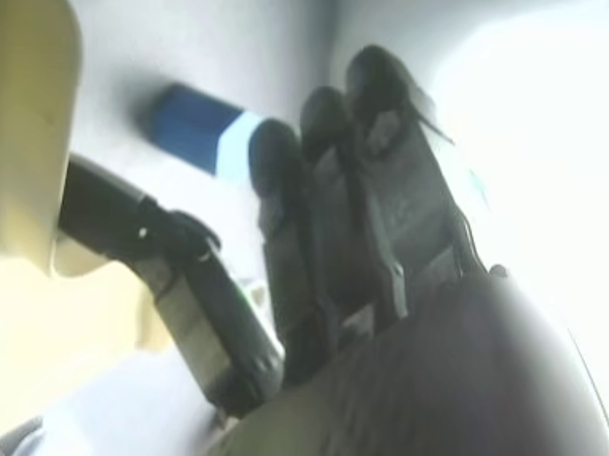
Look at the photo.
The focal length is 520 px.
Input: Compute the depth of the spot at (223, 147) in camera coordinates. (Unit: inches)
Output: 8.1 in
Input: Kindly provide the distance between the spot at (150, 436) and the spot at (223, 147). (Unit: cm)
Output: 20.5 cm
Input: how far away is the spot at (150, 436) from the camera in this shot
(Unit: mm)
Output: 315 mm
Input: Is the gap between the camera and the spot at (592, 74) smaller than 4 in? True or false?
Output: false
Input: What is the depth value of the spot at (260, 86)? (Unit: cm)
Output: 27.3 cm
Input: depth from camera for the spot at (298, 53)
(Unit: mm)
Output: 291 mm
